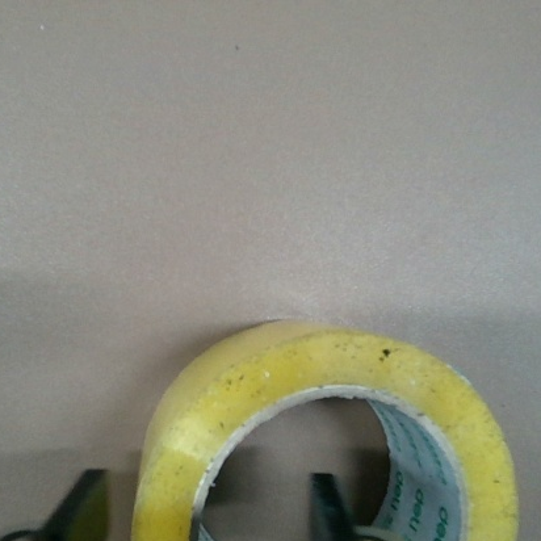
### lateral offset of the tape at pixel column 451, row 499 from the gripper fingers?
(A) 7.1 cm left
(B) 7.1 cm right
B

